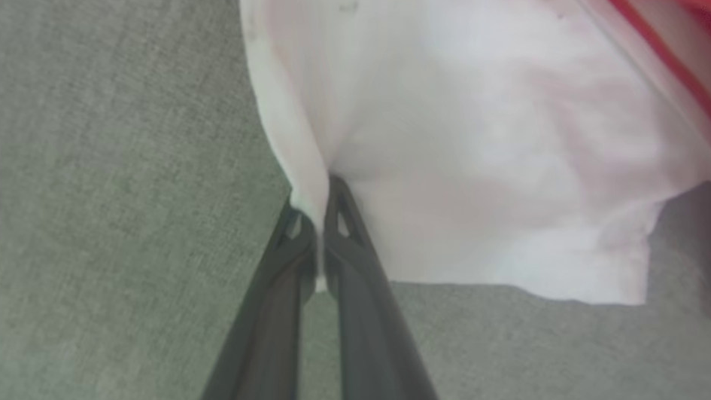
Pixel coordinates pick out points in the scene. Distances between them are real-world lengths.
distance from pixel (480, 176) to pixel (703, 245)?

Approximately 7.3 centimeters.

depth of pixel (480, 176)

Approximately 9.9 centimeters.

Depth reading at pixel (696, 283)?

Approximately 11.6 centimeters.

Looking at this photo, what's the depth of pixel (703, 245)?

Approximately 11.1 centimeters.

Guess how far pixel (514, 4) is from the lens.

Approximately 8.6 centimeters.

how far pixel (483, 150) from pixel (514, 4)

Approximately 3.7 centimeters.

